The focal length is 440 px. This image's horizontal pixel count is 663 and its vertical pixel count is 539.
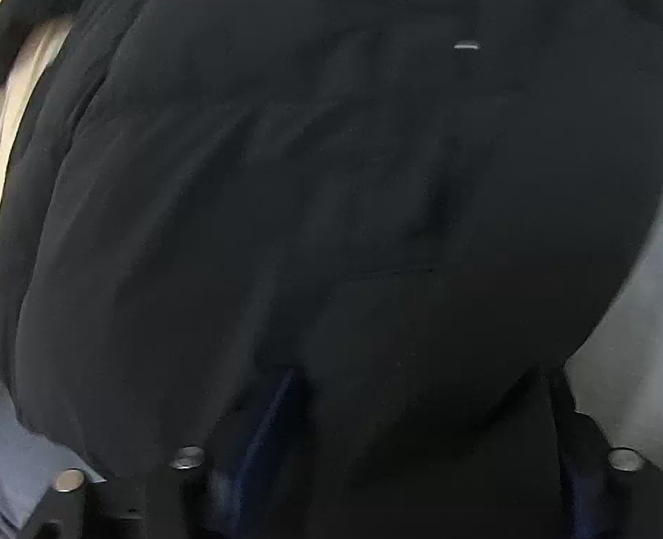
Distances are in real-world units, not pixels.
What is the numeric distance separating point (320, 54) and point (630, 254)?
12.2 cm

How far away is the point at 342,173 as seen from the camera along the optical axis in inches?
5.08

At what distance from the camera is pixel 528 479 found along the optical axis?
0.080 m

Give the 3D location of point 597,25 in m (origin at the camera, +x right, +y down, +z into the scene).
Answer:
(0.085, -0.082, 0.107)

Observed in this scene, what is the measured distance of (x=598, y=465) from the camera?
69 mm

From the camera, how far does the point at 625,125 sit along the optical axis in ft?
0.335

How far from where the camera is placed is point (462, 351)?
10.5cm

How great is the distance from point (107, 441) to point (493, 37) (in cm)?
19.8

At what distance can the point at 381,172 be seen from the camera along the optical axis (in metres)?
0.124

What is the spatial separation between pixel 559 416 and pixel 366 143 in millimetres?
94

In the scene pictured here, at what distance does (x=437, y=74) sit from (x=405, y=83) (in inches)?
0.41

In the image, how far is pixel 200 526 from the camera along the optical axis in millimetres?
70

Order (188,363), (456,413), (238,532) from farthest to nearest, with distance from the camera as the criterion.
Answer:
1. (188,363)
2. (456,413)
3. (238,532)

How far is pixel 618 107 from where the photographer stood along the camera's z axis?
0.103 m

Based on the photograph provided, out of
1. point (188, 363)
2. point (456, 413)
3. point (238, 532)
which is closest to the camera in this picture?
point (238, 532)

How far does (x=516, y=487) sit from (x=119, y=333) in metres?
0.137

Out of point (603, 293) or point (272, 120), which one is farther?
point (272, 120)

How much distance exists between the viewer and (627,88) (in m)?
0.103

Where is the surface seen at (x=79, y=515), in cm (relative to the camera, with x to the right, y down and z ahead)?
(-5.1, 4.7, 6.4)

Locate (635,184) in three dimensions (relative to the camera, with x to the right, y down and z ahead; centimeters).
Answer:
(8.8, -2.5, 10.3)

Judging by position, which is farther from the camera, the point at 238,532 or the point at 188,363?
the point at 188,363

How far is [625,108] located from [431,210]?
70 millimetres
